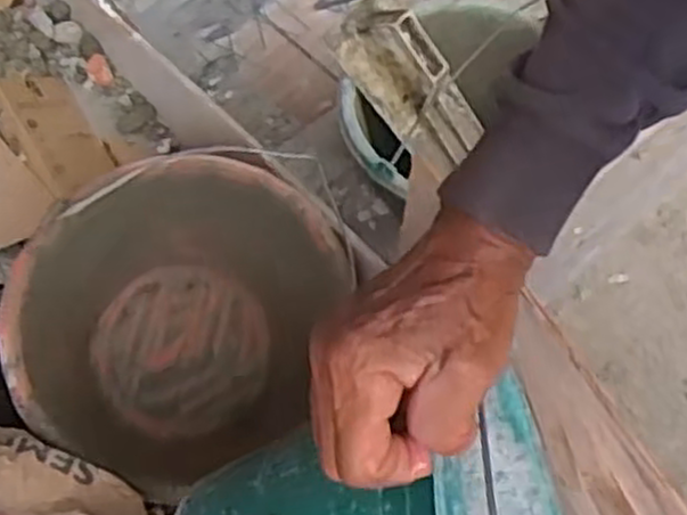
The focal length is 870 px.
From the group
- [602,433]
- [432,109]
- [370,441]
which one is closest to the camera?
[370,441]

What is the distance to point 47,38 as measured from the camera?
2.699 feet

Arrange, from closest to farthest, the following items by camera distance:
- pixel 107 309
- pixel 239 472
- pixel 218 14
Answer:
pixel 239 472 < pixel 107 309 < pixel 218 14

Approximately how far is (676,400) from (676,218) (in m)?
0.260

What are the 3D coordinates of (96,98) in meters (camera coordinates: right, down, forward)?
(-0.230, -0.148, 0.818)

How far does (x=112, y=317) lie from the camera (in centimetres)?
75.7

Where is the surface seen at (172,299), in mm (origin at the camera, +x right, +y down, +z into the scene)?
(-149, 36, 770)

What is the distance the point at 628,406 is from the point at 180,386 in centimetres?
58.6

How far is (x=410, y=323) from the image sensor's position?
0.343m

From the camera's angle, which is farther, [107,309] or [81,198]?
[107,309]

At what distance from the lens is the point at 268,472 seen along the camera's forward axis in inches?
17.46

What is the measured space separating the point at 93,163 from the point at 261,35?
44.3 cm

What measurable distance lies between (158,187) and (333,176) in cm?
40.3

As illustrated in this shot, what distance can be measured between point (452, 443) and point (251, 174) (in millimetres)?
361

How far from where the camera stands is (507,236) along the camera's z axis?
1.173 feet

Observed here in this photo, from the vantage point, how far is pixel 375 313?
0.348 m

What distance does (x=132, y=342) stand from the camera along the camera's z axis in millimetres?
758

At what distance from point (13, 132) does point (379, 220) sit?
1.414 ft

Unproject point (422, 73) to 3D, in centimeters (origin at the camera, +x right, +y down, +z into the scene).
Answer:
(8.3, -19.5, 91.9)

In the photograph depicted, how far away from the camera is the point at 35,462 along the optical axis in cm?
54.6

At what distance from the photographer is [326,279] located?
31.57 inches

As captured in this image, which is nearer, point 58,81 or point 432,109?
point 58,81
